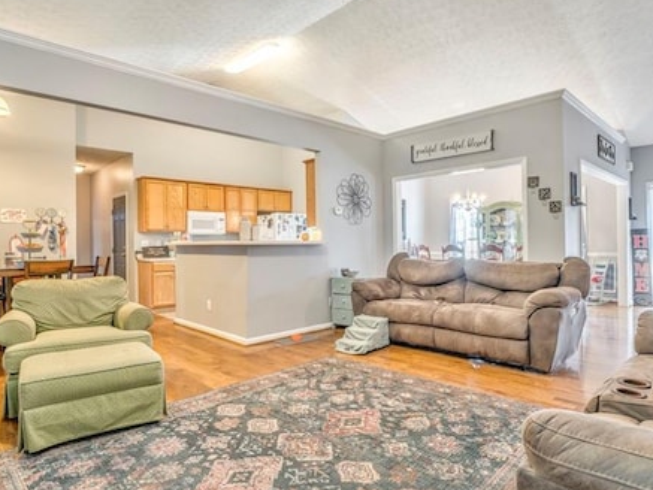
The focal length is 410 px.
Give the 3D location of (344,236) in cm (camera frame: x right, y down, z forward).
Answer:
(24, -10, 552)

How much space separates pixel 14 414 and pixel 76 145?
5069 mm

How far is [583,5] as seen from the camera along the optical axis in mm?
3786

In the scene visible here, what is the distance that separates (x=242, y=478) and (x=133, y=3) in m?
3.43

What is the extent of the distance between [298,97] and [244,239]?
2.76 metres

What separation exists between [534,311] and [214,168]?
6.39 meters

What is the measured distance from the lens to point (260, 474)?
183cm

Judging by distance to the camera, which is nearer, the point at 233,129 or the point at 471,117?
the point at 233,129

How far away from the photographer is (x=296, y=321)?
4.82m

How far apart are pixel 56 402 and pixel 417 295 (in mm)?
3542

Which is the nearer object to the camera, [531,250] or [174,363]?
[174,363]

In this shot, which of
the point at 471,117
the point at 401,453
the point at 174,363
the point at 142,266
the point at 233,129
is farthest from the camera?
the point at 142,266

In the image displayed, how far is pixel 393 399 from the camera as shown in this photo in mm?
2698

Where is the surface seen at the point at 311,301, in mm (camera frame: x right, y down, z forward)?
(-185, 704, 5021)

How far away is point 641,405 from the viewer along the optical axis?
1.43 meters

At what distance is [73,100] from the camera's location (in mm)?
3309

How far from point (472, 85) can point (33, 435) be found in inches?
222

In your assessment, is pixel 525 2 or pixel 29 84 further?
pixel 525 2

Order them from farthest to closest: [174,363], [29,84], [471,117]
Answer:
[471,117], [174,363], [29,84]

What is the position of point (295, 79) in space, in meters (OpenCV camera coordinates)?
(-0.43, -2.27, 5.76)

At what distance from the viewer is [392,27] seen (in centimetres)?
455

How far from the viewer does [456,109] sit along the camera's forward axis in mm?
6036

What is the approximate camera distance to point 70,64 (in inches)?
129
